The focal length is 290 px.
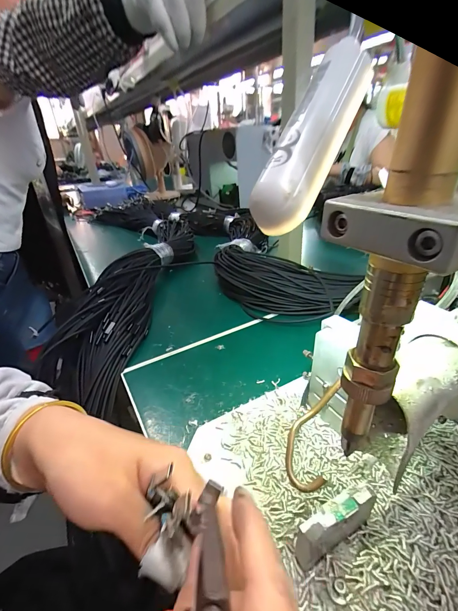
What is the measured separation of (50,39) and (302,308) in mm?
487

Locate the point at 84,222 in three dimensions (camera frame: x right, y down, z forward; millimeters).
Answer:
(-574, -327, 1154)

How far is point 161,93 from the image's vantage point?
3.860 feet

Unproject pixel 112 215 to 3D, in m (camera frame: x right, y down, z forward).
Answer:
(-0.439, -0.340, 1.101)

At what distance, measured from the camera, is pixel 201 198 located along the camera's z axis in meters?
1.26

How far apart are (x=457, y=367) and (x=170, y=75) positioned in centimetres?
129.8

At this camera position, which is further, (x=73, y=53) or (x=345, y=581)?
(x=73, y=53)

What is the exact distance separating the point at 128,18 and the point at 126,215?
753mm

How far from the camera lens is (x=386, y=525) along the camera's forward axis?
0.597 feet

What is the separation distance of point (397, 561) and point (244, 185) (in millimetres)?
1116

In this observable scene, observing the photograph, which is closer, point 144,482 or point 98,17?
point 144,482

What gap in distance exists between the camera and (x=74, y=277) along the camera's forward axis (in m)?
1.09

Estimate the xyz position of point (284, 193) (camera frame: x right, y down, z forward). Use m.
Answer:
(0.019, -0.039, 0.101)

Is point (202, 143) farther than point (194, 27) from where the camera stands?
Yes

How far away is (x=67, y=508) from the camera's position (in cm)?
14.0

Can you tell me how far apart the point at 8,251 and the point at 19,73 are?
43.6 cm

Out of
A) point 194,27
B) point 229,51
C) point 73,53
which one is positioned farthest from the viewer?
point 229,51

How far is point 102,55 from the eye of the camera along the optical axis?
369mm

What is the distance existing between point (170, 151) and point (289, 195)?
4.807 feet

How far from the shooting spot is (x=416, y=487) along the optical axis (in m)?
0.20

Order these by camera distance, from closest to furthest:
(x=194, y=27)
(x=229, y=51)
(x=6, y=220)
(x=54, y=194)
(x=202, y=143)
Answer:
(x=194, y=27) → (x=6, y=220) → (x=229, y=51) → (x=54, y=194) → (x=202, y=143)

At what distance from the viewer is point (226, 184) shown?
3.843 feet

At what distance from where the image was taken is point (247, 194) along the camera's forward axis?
3.628 ft
